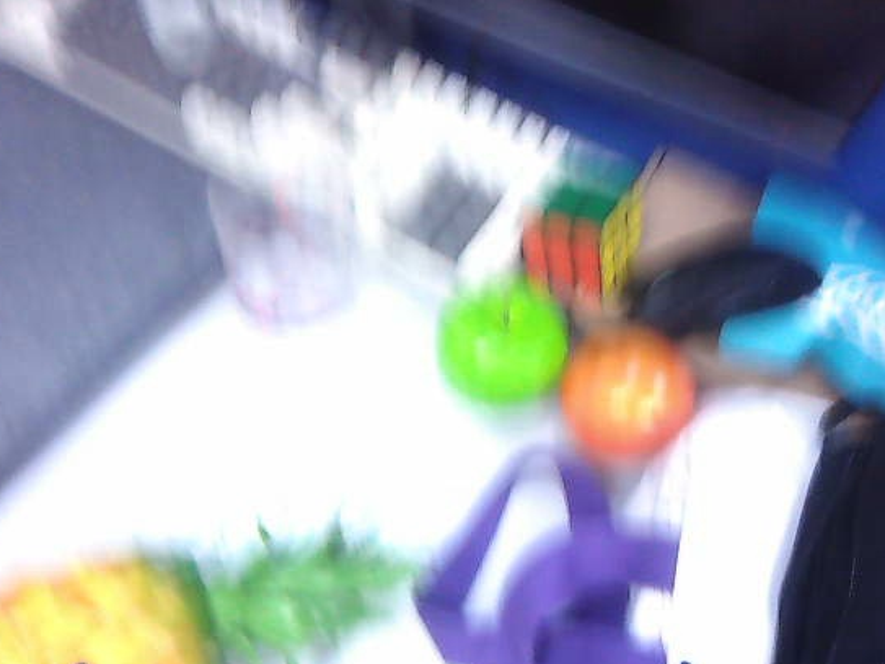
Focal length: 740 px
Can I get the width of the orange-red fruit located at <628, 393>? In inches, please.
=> 3.1 inches.
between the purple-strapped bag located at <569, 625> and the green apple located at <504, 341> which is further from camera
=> The green apple.
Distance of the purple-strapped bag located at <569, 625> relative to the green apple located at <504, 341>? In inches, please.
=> 6.1 inches.
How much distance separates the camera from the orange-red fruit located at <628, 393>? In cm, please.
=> 40.5 centimetres.
